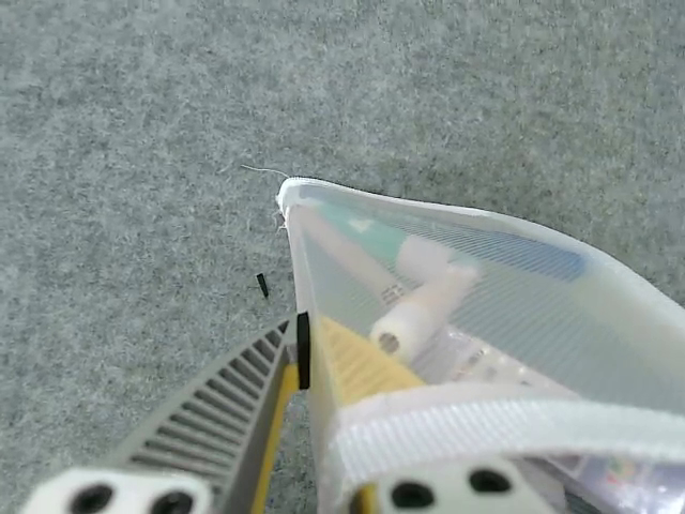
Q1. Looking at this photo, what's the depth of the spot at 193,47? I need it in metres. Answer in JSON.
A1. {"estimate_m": 0.233}

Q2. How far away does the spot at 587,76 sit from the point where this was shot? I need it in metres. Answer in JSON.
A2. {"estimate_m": 0.284}

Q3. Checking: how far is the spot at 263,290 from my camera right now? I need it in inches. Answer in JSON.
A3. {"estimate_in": 9.5}

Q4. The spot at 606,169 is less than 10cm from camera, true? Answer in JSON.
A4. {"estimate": false}

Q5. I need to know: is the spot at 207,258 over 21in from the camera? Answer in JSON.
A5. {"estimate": false}

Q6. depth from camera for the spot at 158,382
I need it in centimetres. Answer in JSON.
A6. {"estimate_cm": 23.1}

